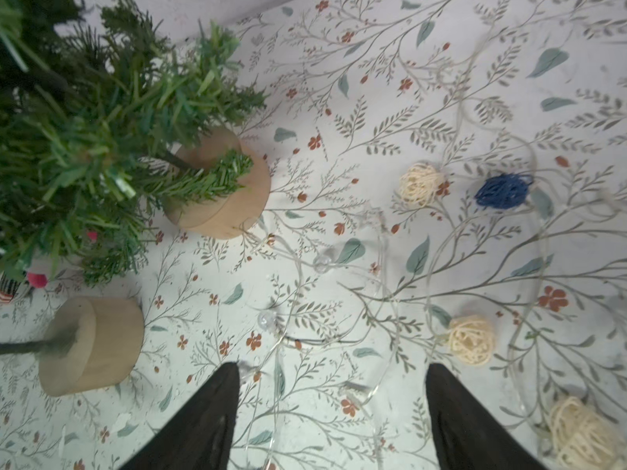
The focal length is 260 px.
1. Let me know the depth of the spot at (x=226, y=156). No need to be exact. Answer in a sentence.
The distance between the lens and the spot at (x=226, y=156) is 249 mm.
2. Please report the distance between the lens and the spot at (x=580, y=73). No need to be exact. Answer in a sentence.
The distance between the lens and the spot at (x=580, y=73) is 192 mm.
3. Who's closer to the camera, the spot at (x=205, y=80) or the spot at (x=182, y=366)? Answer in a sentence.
The spot at (x=205, y=80) and the spot at (x=182, y=366) differ in depth, and the closer of them is the spot at (x=205, y=80).
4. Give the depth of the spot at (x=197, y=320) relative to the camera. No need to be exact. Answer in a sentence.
From where the picture was taken, the spot at (x=197, y=320) is about 299 mm away.
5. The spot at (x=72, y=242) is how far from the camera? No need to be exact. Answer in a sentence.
The image puts the spot at (x=72, y=242) at a depth of 172 mm.
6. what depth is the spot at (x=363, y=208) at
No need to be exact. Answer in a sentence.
Measured from the camera, the spot at (x=363, y=208) is 246 mm away.
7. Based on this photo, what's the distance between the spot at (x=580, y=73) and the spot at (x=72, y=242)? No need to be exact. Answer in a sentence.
The real-world distance between the spot at (x=580, y=73) and the spot at (x=72, y=242) is approximately 382 mm.
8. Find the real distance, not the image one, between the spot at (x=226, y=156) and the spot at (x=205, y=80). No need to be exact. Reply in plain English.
Straight-line distance, the spot at (x=226, y=156) to the spot at (x=205, y=80): 92 mm.
